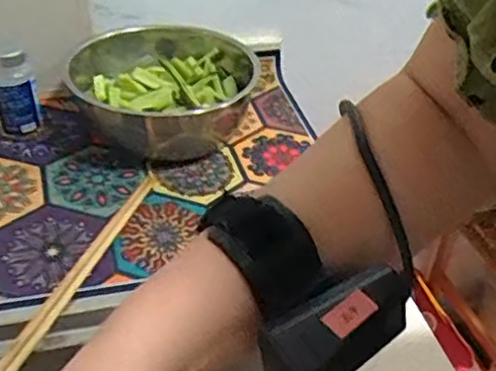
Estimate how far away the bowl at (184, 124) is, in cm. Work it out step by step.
Opposite edges: (65, 81), (258, 81)
Real span ≈ 22.8 cm
Span in the image = 258 − 65 = 193 px
Focal length ≈ 640 px
Depth = focal length × real span ÷ span in the image = 640 × 22.8 ÷ 193 = 75.6 cm
